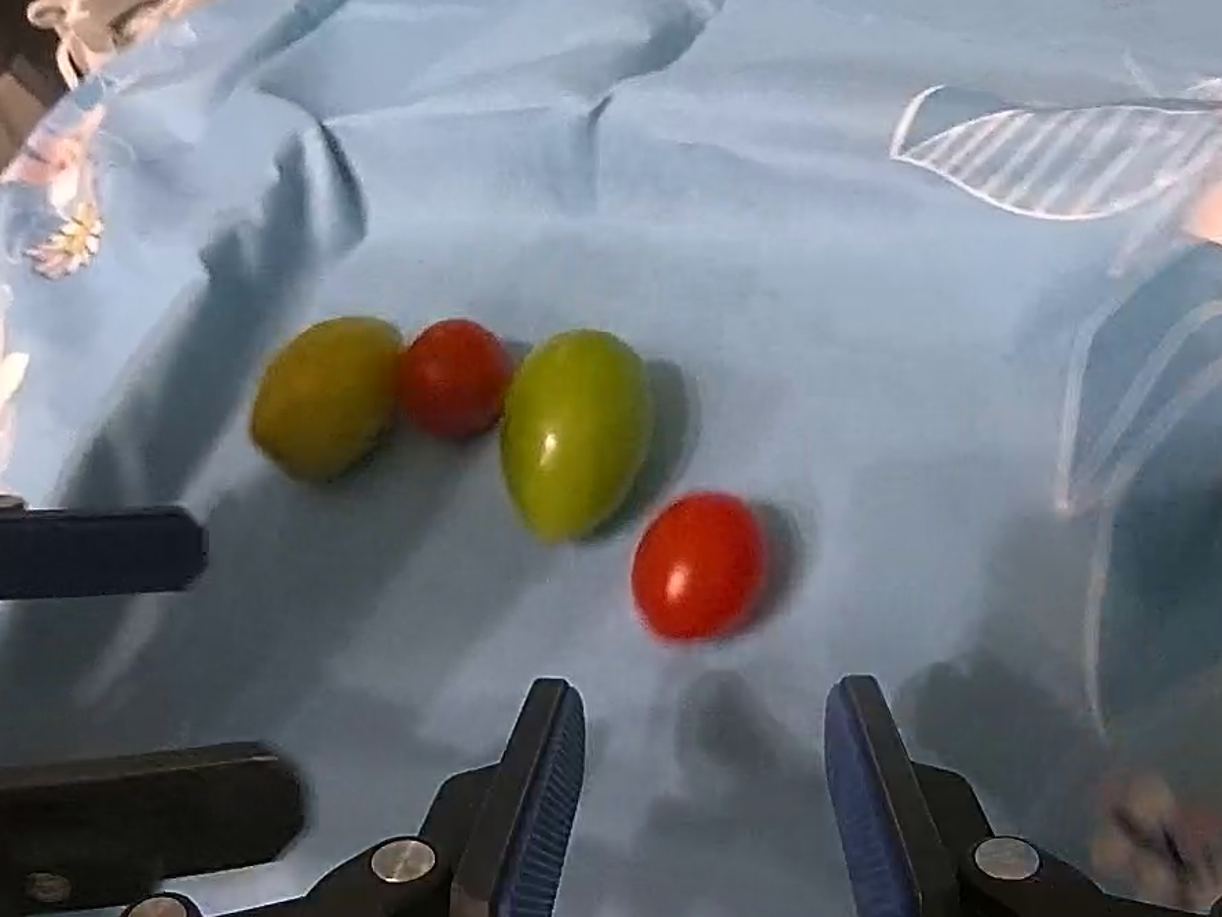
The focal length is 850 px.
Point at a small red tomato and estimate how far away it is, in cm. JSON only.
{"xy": [703, 561], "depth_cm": 15.3}
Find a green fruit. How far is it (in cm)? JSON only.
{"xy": [581, 405], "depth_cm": 16.8}
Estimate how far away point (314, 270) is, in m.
0.25
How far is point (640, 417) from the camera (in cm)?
17.4
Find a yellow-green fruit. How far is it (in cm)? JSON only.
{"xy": [321, 412], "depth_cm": 18.7}
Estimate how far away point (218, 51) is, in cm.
35.3
